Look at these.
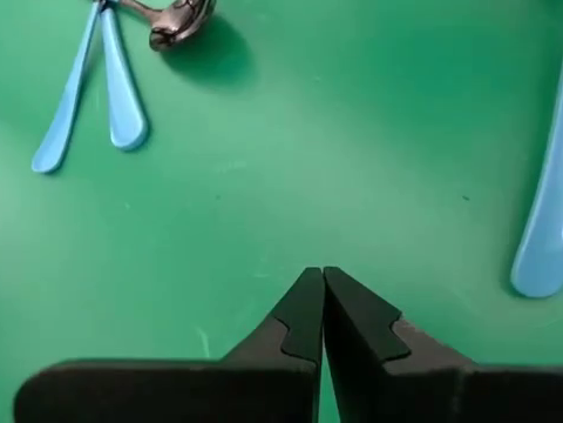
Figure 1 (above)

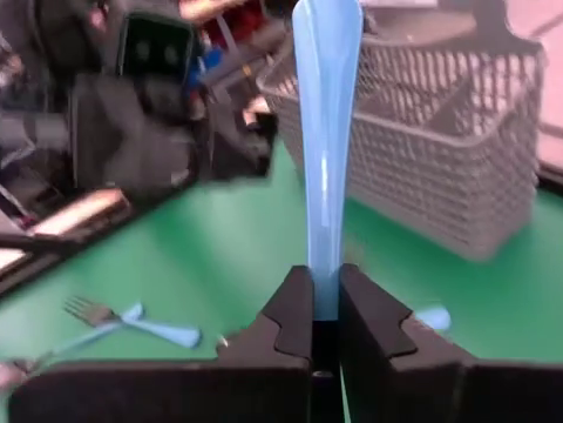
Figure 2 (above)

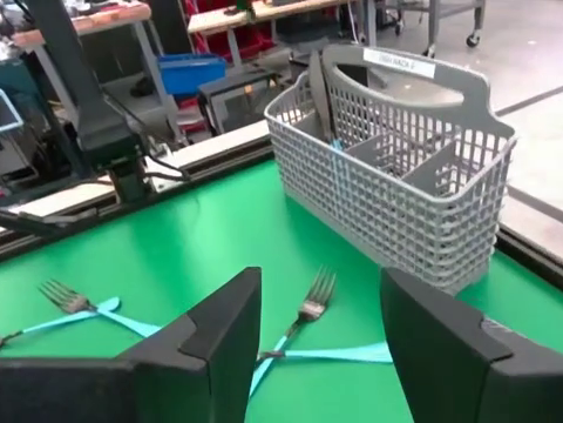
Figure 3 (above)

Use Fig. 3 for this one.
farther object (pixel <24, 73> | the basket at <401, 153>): pixel <24, 73>
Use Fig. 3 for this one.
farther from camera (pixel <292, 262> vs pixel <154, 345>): pixel <292, 262>
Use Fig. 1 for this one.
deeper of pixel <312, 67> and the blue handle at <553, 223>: pixel <312, 67>
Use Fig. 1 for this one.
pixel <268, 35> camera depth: 19.6 centimetres
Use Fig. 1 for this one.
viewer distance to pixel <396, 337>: 6.5 centimetres
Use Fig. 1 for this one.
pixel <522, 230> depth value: 13.4 centimetres
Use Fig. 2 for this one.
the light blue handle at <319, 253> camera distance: 9.6 centimetres
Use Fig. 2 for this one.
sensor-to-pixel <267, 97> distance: 46.1 centimetres
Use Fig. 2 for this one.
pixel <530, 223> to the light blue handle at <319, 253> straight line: 33.7 centimetres
